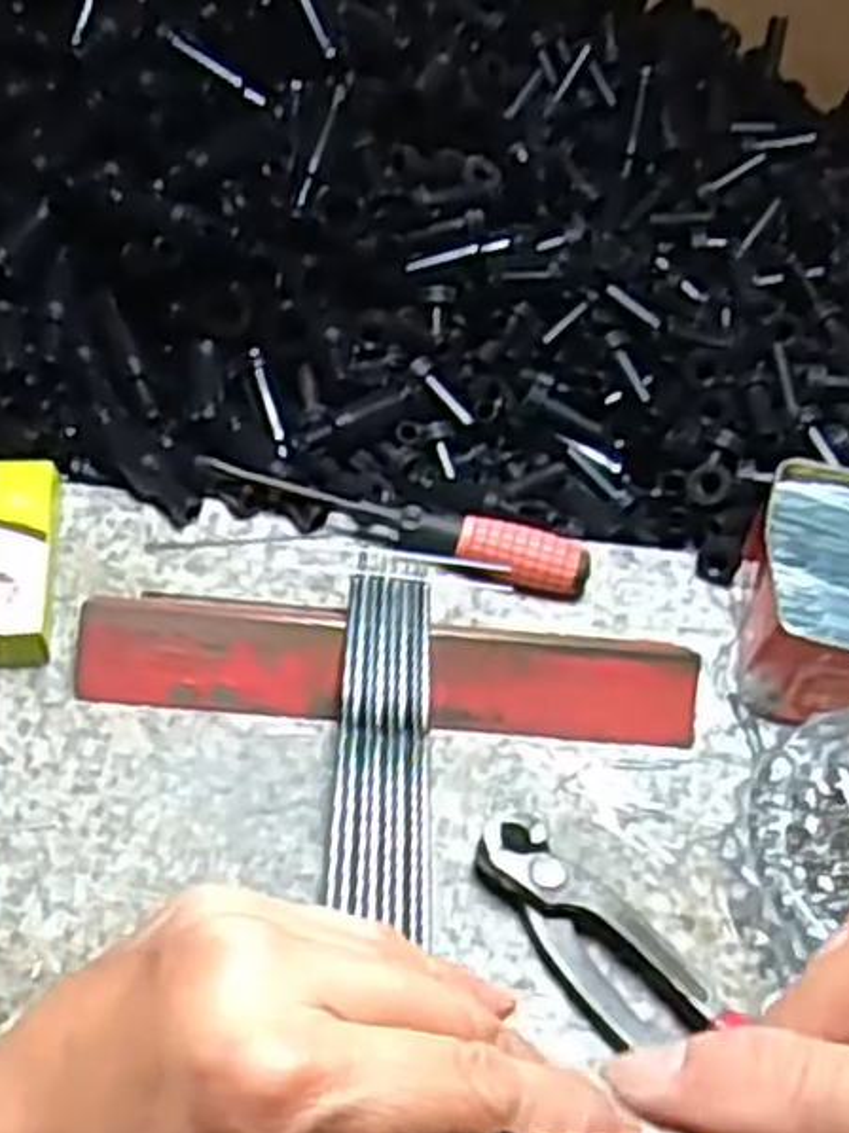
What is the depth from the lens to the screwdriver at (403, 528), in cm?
54.1
